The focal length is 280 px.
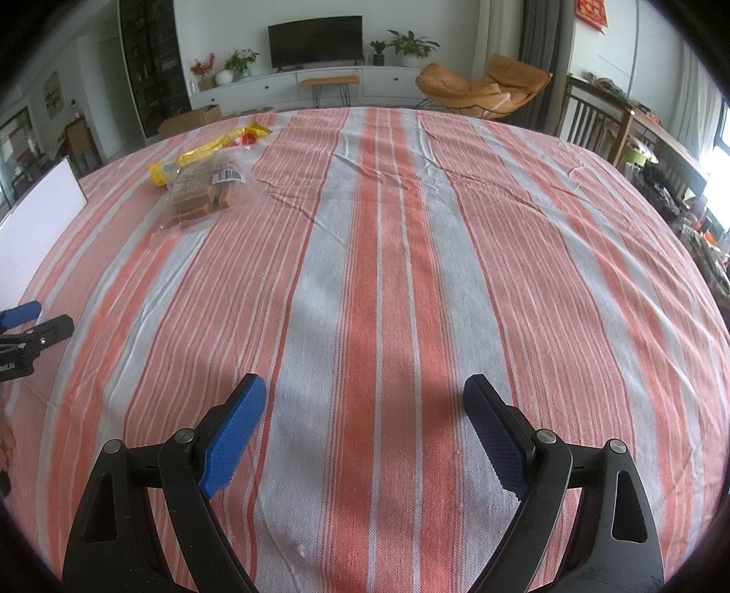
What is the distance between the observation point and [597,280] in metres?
0.165

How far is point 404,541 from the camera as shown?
83 mm

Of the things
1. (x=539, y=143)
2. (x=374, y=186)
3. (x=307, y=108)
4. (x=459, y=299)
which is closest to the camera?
(x=459, y=299)

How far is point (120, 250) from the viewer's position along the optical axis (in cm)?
18.9

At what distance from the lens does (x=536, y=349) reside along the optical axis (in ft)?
0.439

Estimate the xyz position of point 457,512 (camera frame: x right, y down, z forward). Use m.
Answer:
(0.040, 0.086, 0.089)

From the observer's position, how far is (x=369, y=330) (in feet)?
0.469

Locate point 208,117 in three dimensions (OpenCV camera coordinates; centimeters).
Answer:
(-135.3, -167.2, 182.3)

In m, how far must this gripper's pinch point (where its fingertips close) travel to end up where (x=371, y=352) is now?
0.015

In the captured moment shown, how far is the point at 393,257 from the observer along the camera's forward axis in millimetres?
174

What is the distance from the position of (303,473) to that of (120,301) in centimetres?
17.8

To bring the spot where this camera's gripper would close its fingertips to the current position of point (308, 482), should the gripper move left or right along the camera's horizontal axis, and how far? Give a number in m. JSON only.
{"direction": "left", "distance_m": 0.023}

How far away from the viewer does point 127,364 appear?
12.6cm

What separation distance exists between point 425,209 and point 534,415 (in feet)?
0.534

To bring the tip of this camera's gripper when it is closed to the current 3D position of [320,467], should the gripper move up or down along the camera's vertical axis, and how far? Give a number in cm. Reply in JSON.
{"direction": "down", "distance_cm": 3.0}

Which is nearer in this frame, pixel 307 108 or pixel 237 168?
pixel 237 168

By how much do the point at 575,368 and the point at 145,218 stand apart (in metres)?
0.375

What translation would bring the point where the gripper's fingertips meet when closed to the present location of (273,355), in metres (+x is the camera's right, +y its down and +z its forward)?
(-0.044, -0.012, 0.005)

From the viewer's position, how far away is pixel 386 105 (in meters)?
1.976

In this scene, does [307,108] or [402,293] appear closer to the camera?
[402,293]

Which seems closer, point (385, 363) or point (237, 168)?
point (385, 363)

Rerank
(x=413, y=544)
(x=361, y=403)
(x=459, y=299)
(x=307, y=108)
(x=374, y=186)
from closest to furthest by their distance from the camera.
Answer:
(x=413, y=544) < (x=361, y=403) < (x=459, y=299) < (x=374, y=186) < (x=307, y=108)

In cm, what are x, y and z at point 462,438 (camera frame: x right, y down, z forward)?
(4.4, 5.8, 10.9)

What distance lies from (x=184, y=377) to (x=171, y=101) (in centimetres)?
330.6

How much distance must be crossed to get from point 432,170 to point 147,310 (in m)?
0.270

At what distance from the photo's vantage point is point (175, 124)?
1.802m

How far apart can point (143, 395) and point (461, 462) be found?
0.540 feet
